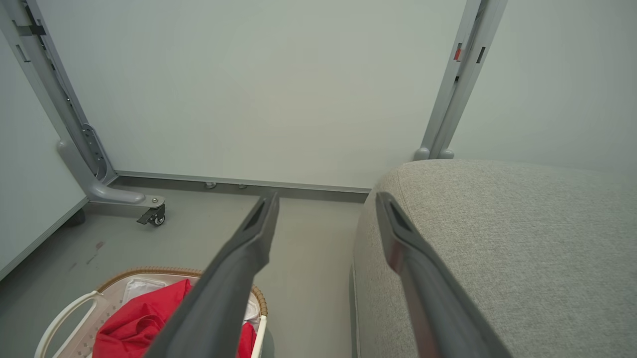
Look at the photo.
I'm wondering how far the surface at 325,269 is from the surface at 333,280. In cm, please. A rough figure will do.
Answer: 4 cm
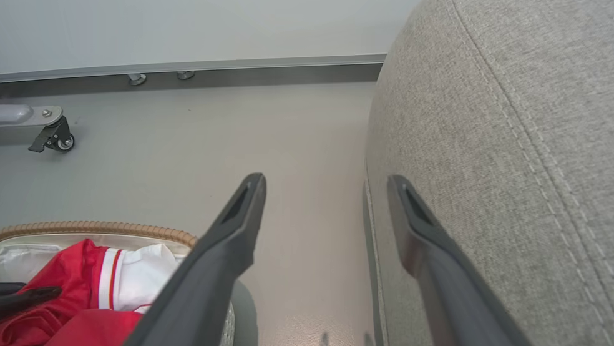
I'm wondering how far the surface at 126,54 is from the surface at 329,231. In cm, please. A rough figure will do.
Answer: 51 cm
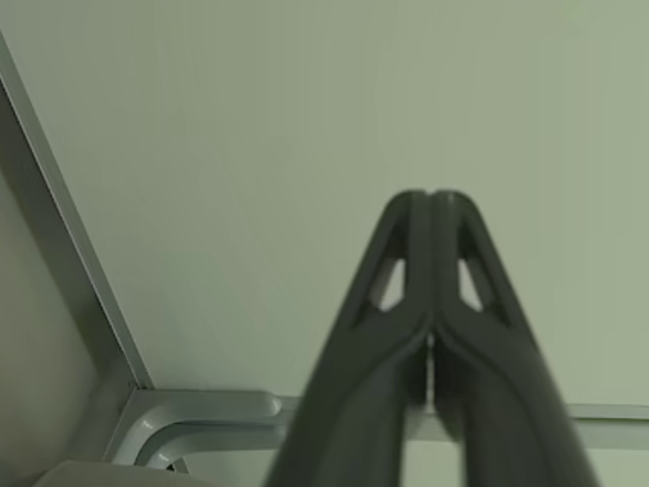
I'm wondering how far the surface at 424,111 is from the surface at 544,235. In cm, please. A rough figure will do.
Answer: 18 cm
